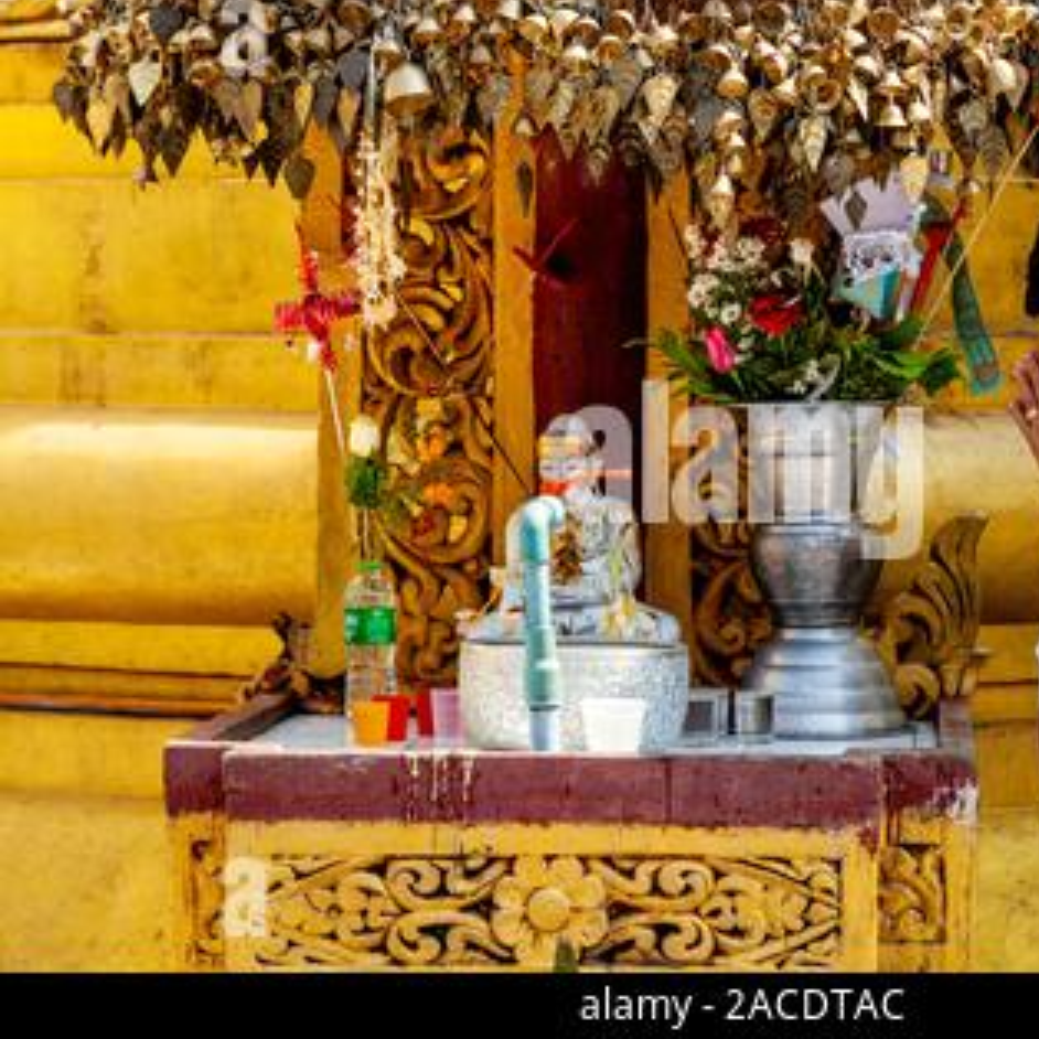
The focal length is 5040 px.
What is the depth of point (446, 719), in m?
7.46
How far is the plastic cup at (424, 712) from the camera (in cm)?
755.7
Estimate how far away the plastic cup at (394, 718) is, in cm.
731.5
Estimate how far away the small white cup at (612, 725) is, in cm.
701.9
